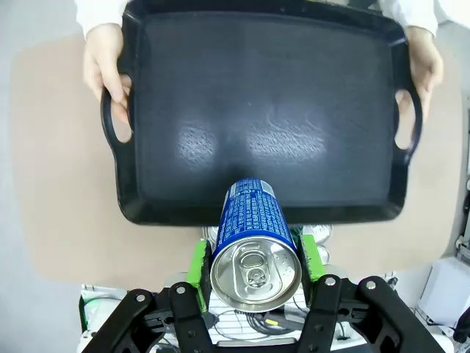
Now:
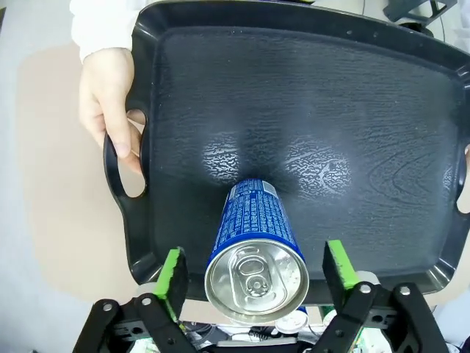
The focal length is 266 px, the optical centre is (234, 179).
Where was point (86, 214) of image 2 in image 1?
[74, 191]
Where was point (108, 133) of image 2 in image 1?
[105, 85]
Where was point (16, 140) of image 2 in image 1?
[9, 129]
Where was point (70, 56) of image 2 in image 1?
[62, 49]
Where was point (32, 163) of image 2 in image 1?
[24, 148]
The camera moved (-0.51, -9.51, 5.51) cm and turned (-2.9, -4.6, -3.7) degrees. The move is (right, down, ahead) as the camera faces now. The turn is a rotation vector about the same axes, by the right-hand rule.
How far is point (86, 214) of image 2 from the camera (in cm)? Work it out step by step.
In image 1: (74, 191)
Lens distortion: too large to triangulate
Depth by eye: about 49.2 cm
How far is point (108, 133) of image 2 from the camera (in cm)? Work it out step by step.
In image 1: (105, 85)
Lens distortion: too large to triangulate
Depth by eye: about 22.4 cm
